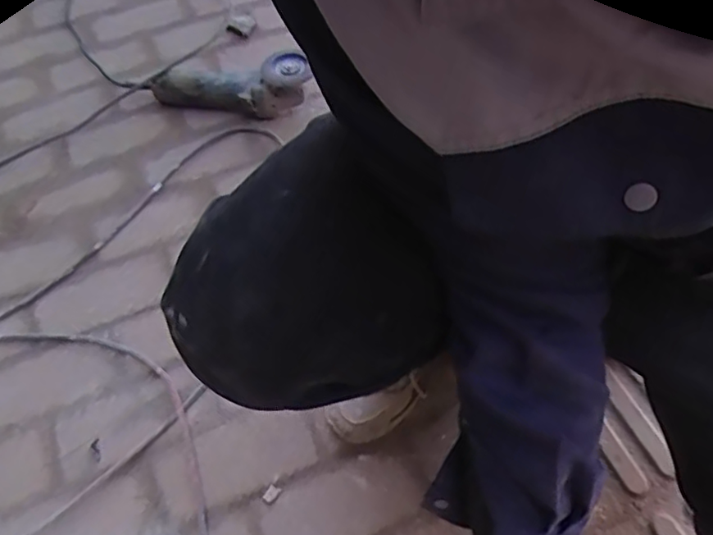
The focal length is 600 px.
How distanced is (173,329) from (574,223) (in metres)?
0.232

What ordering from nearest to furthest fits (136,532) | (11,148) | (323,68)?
1. (323,68)
2. (136,532)
3. (11,148)

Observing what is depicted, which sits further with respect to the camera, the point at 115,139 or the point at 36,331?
the point at 115,139

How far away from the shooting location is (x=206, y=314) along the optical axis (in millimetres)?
336

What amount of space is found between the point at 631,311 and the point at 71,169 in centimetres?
83.7

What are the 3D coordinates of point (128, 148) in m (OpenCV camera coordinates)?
(-0.366, -0.190, 0.969)

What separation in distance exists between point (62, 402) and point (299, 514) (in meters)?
0.345

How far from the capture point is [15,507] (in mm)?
707

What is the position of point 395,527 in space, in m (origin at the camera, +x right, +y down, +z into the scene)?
(0.045, 0.298, 0.695)

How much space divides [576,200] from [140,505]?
63.8 centimetres

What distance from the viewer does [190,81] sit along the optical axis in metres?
1.034

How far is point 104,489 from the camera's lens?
0.709 metres

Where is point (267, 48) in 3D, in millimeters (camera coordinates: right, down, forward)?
(-172, -423, 1165)

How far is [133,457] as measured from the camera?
0.728 m

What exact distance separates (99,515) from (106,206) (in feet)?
1.484

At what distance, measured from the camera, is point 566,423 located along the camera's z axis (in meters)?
0.397

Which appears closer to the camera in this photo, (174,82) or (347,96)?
(347,96)

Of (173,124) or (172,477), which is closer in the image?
(172,477)

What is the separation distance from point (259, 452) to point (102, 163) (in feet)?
1.730

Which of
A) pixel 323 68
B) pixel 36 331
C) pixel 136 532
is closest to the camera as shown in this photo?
pixel 323 68

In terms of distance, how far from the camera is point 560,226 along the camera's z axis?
0.292 metres

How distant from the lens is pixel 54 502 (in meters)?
0.704

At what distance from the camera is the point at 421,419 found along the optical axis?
753 millimetres
